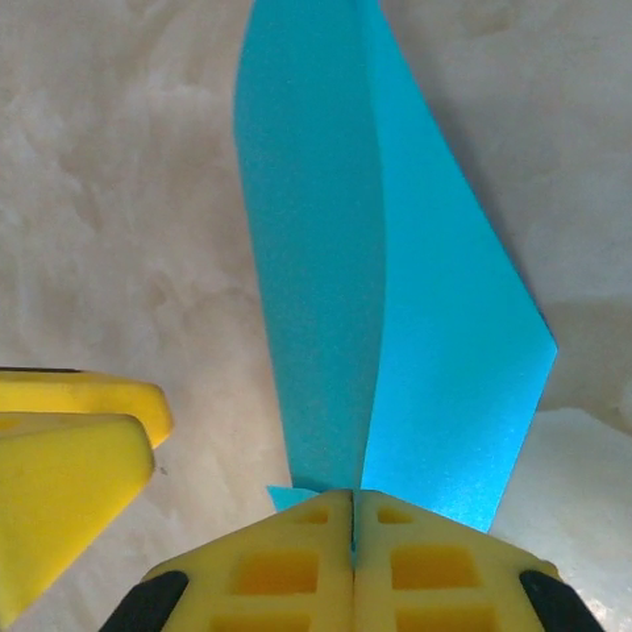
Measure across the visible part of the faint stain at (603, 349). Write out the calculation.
Physical size ~ 2.5 cm
Edge pixels: (603, 300), (603, 421)
Size in pixels = 421 - 300 = 121 px
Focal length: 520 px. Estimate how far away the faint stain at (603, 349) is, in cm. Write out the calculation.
Depth = focal length * physical size / size in pixels = 520 * 2.5 / 121 = 10.7 cm
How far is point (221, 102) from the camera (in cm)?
17.3
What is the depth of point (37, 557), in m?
0.093
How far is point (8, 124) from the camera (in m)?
0.276
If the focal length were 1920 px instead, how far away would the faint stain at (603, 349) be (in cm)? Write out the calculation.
Depth = focal length * physical size / size in pixels = 1920 * 2.5 / 121 = 39.7 cm
